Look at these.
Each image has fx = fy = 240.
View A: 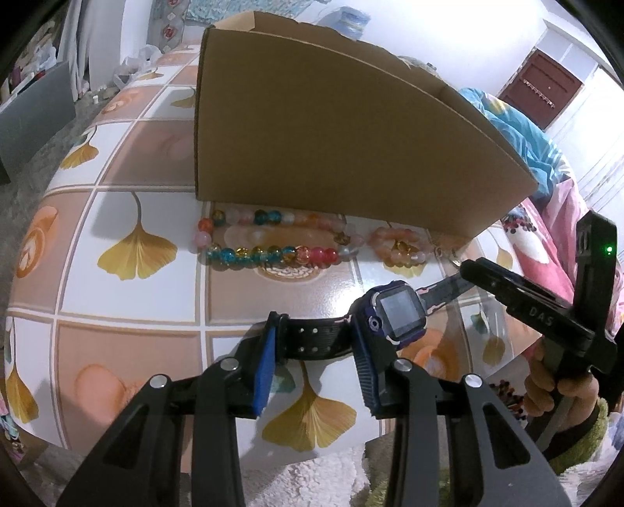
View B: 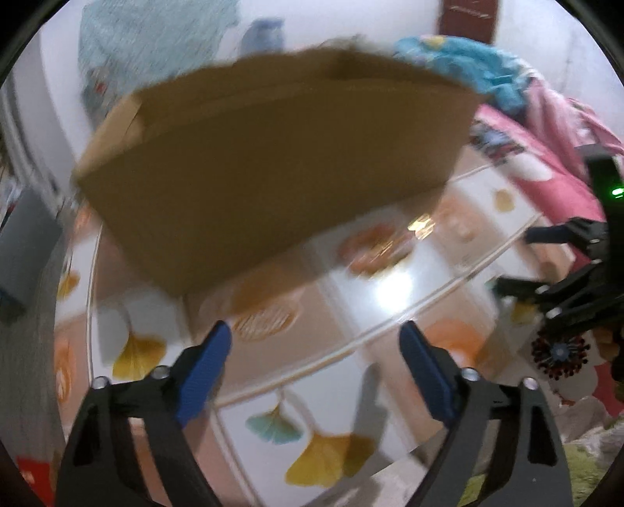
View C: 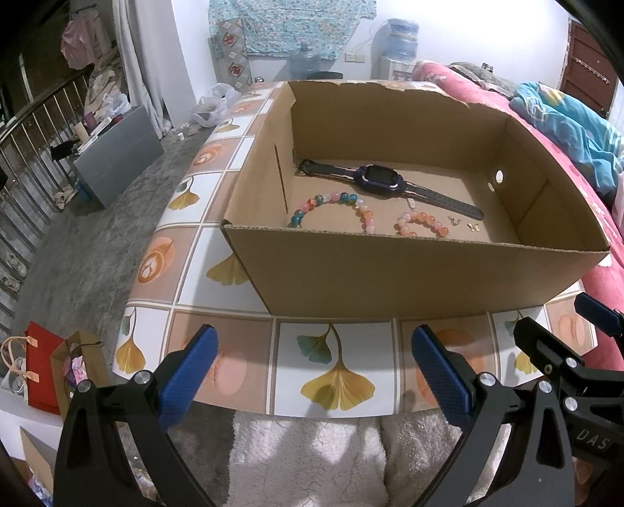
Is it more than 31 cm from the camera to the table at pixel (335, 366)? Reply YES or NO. NO
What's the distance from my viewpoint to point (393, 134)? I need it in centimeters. 25.2 cm
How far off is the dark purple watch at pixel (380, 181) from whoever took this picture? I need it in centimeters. 24.8 cm
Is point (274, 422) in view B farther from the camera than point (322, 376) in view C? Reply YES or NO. NO
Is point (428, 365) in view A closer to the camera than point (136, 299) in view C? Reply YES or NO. YES
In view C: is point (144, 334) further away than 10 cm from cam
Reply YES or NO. YES
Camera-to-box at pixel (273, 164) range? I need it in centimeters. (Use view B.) 10.8 cm
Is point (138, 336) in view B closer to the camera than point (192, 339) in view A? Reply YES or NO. NO
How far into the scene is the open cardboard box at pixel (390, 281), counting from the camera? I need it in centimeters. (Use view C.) 12.5 cm
